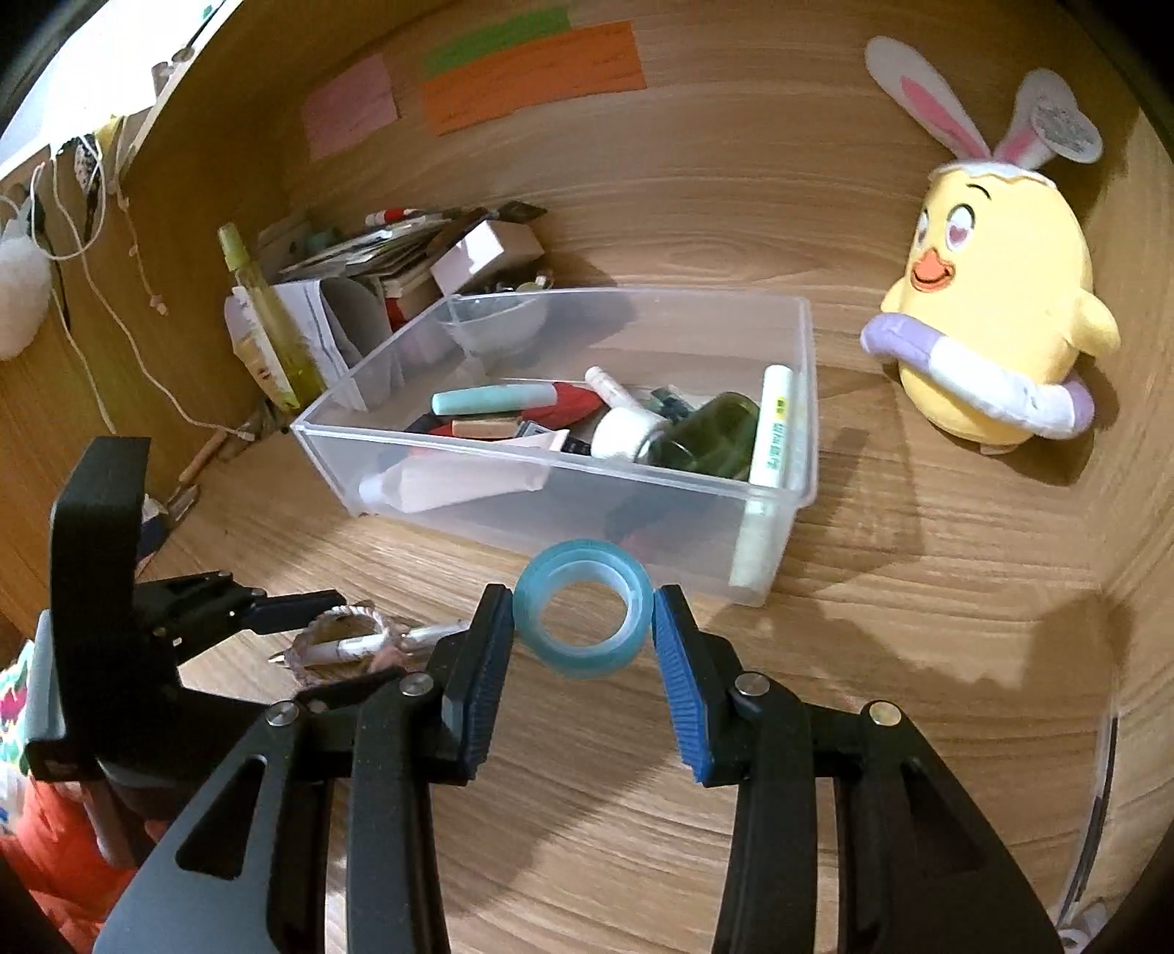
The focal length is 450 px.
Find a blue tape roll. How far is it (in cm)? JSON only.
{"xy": [577, 561], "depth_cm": 13.0}
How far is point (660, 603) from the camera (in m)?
0.113
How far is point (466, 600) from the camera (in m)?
0.212
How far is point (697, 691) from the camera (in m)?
0.077
